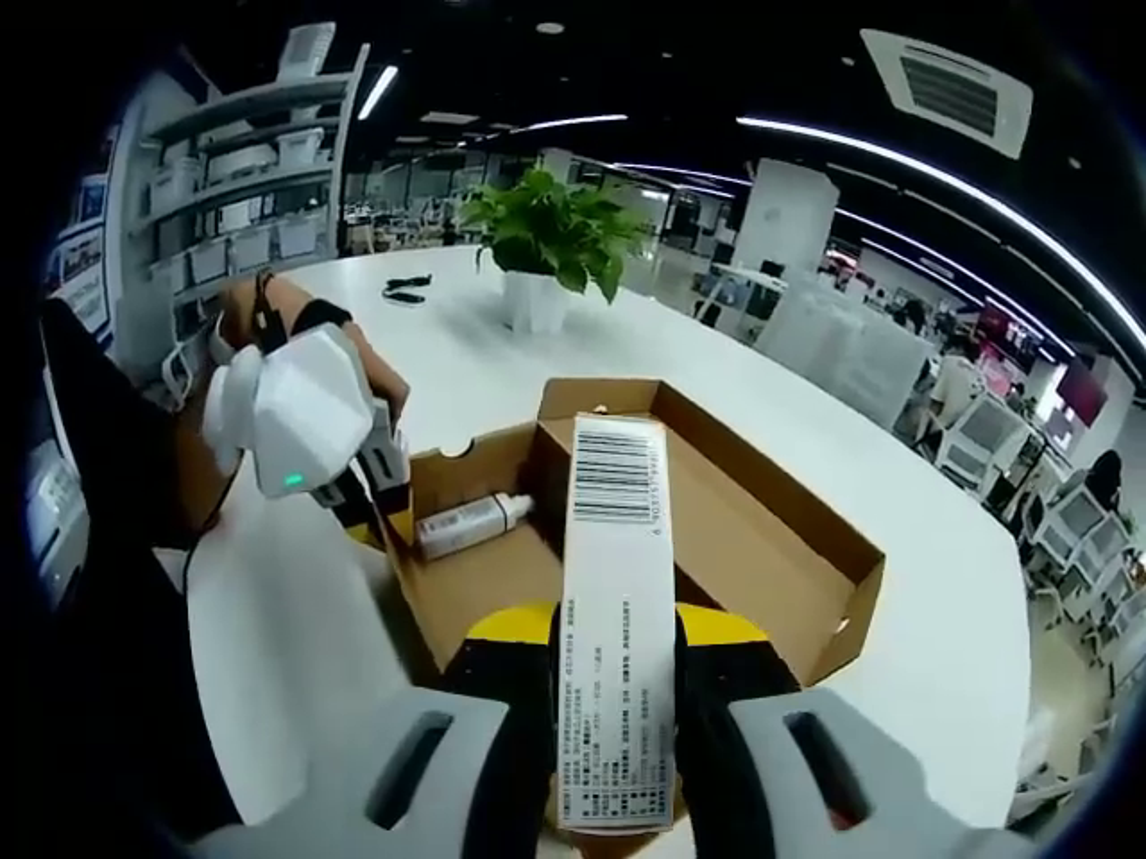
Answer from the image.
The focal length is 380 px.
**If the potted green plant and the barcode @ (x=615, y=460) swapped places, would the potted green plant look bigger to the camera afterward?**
yes

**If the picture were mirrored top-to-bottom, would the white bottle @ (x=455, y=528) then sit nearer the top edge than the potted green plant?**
yes

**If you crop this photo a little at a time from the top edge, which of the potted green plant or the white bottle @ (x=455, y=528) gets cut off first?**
the potted green plant

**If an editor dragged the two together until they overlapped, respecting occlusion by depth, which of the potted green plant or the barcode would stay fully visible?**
the barcode

